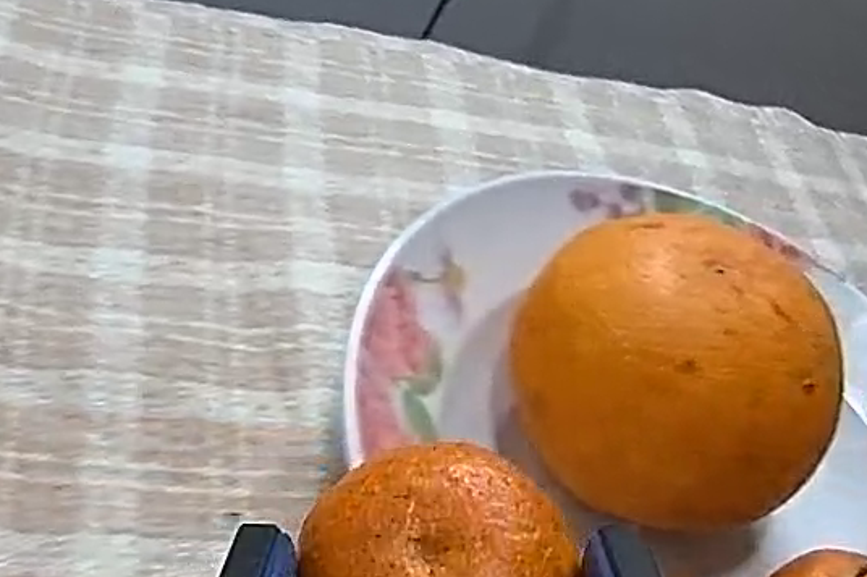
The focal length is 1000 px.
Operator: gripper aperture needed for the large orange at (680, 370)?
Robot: approximately 3 inches
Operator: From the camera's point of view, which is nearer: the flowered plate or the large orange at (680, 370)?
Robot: the large orange
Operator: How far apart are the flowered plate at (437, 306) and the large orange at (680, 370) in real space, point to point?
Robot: approximately 2 inches
